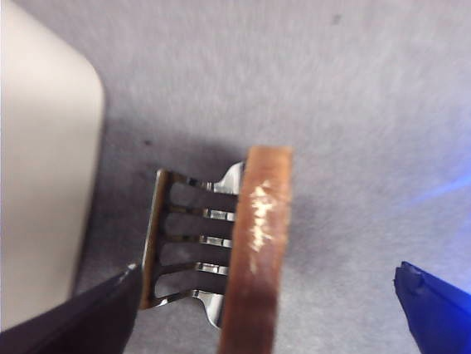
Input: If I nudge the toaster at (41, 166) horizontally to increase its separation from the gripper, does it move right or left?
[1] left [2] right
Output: 1
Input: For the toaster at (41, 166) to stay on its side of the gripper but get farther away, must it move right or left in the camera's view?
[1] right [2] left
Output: 2
